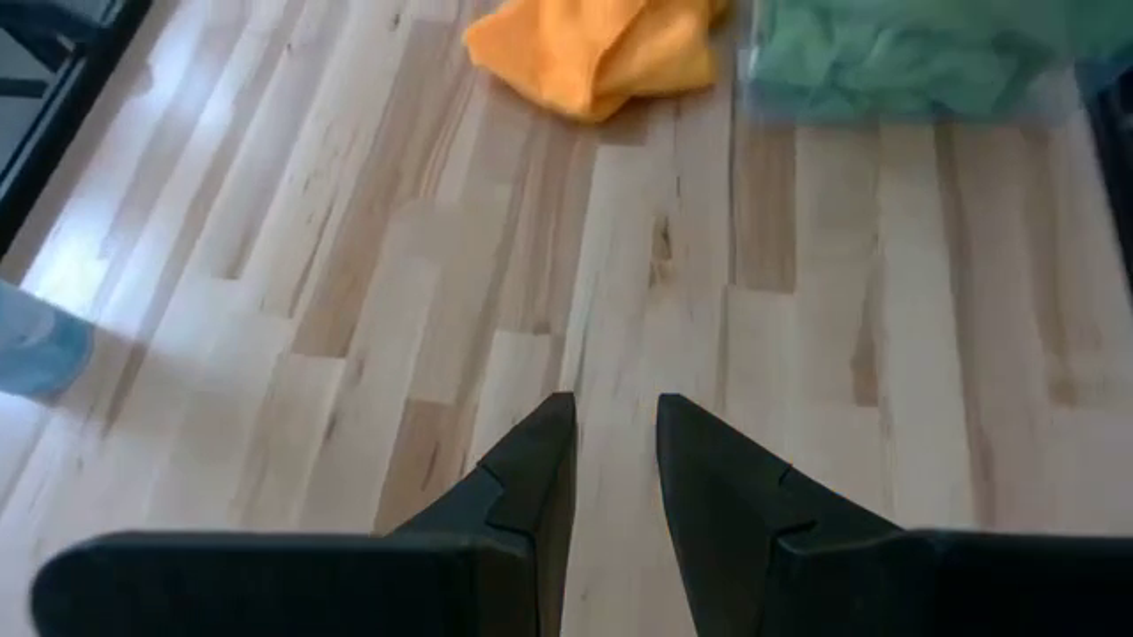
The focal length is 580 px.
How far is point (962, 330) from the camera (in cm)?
32.4
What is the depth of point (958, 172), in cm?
36.4
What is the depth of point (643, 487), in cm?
30.7
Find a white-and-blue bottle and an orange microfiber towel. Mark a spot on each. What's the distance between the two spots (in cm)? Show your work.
White-and-blue bottle: pixel (45, 335), depth: about 33.7 cm
Orange microfiber towel: pixel (585, 53), depth: about 38.3 cm
Difference across the image: about 37.3 cm
Depth difference = 38.3 - 33.7 = 4.6 cm
Distance = sqrt(difference across the image^2 + depth difference^2) = sqrt(37.3^2 + 4.6^2) = 37.6 cm
